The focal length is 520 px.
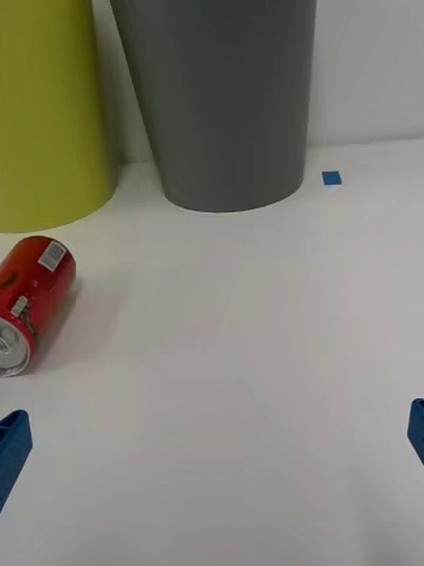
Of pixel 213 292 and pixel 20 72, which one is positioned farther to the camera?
pixel 20 72

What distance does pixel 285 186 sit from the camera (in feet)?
1.701

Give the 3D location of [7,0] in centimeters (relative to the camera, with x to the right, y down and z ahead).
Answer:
(-16.3, -22.5, 40.3)

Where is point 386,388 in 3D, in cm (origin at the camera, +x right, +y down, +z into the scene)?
(10.1, 6.1, 29.6)

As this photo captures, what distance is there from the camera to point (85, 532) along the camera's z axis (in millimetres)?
242

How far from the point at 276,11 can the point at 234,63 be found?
5.2 centimetres

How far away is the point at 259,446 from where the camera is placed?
272mm

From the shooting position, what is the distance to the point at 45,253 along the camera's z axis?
376mm

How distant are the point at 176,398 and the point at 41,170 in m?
0.294

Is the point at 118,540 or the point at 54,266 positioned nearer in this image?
the point at 118,540

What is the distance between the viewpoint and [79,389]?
0.323 meters

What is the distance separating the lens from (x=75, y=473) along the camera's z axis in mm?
270

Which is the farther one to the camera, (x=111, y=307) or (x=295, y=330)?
(x=111, y=307)

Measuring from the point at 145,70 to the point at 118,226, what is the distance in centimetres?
15.0

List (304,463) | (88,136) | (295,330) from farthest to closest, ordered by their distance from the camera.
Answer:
(88,136) > (295,330) > (304,463)

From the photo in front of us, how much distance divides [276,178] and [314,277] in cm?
14.5

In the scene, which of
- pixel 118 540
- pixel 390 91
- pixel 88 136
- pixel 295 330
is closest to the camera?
pixel 118 540

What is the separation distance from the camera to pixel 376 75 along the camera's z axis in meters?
0.598

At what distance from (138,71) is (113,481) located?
1.156 feet

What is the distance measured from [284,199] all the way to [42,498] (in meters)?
0.363

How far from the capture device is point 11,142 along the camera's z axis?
1.539 ft

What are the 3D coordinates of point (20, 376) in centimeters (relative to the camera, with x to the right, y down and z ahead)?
(-12.5, 6.1, 33.8)

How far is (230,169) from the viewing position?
0.484 meters
